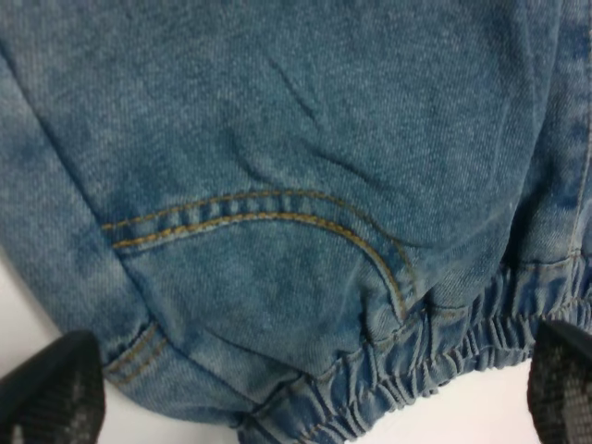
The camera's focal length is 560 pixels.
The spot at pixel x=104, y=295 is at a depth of 5.9 in.
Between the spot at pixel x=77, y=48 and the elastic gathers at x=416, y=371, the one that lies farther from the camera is the elastic gathers at x=416, y=371.
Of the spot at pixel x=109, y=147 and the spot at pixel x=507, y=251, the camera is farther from the spot at pixel x=507, y=251.
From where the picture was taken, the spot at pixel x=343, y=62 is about 6.2 in away.
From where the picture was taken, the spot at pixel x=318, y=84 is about 6.2 in away.
